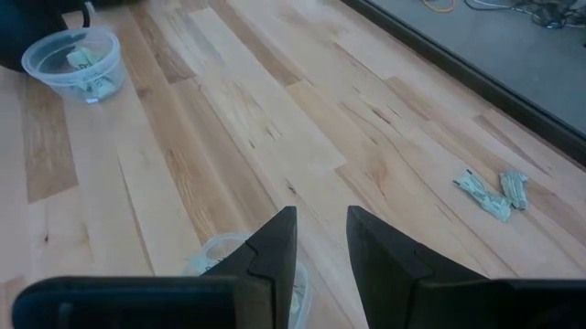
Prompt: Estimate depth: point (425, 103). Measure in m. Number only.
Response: 0.396

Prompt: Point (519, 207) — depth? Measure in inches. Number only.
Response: 11.7

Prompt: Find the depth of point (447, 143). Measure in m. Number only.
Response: 0.354

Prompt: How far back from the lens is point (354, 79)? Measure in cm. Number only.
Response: 42.4

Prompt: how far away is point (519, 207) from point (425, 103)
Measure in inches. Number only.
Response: 6.6

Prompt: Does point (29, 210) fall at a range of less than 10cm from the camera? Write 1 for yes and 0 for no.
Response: 0

